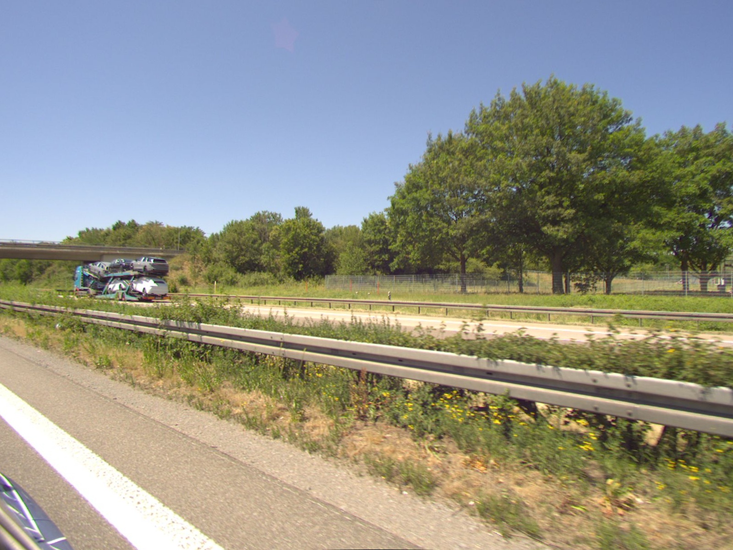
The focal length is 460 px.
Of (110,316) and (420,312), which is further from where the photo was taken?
(420,312)

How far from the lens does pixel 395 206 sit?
148 feet

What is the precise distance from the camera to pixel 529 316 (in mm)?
25481

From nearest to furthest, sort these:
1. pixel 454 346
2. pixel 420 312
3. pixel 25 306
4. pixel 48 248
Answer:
pixel 454 346 → pixel 25 306 → pixel 420 312 → pixel 48 248

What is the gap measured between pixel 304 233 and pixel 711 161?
185 feet

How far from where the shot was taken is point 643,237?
100.0ft

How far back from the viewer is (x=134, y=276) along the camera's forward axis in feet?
136

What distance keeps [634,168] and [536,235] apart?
29.1ft

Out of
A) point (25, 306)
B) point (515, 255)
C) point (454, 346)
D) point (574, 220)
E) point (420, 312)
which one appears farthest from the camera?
point (515, 255)

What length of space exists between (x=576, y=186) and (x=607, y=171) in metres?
2.52

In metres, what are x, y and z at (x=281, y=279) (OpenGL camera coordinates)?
(-14.24, -0.83, -77.63)

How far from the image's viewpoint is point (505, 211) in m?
34.4

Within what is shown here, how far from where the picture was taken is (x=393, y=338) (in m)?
13.5

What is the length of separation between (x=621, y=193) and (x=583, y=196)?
968 cm

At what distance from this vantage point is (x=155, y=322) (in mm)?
8382

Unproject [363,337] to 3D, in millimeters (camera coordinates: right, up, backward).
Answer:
(-84, -1769, -13268)

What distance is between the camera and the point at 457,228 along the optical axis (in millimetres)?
43096

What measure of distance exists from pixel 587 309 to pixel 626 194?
1543 cm

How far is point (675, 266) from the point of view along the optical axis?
50083 millimetres

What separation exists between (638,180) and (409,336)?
90.5 feet

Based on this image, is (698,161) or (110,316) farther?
(698,161)

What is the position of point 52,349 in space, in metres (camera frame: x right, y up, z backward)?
(-6.74, -1.57, -10.08)
